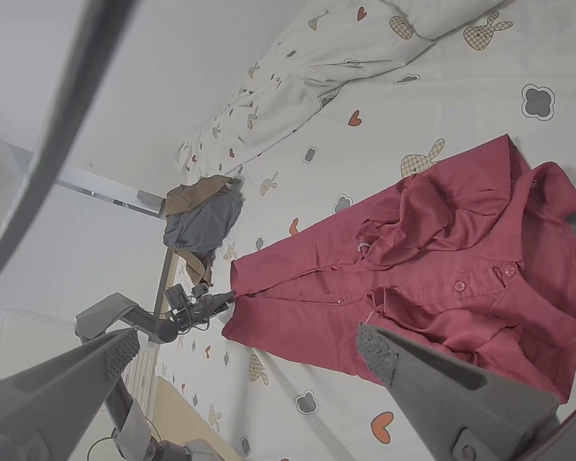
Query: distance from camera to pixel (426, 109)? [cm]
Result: Close to 35.4 centimeters.
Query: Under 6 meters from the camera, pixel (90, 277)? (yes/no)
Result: yes
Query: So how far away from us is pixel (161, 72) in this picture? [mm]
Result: Approximately 1038 millimeters.
